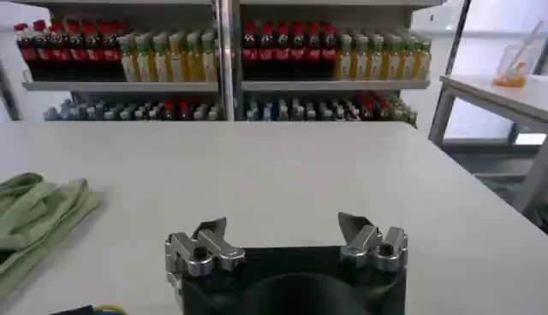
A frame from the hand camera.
How far off is pixel (x=65, y=27) from whoever took this picture? (in m) Leave out the unit. Answer: 1.26
Taking depth into account, what's the distance between pixel (x=92, y=294) and pixel (x=65, y=27)? (in m) Leave out the unit. Answer: 1.47
What is the depth value of pixel (x=92, y=294)? (in m) Leave out the unit. Answer: 0.26
Can you measure pixel (x=236, y=81) to pixel (x=306, y=23)? (in m) Leave out the unit. Answer: 0.49
distance camera pixel (x=348, y=62)
(in m) Leave out the unit. Answer: 1.30
Pixel (x=236, y=81) and pixel (x=323, y=170): which one is nearer to the camera? Answer: pixel (x=323, y=170)
In this picture, how far from the camera is pixel (x=306, y=23)? (in m) Leave out the unit. Answer: 1.42
I'm checking: pixel (x=459, y=265) further than 0.4 m from the camera? True or false? Answer: false
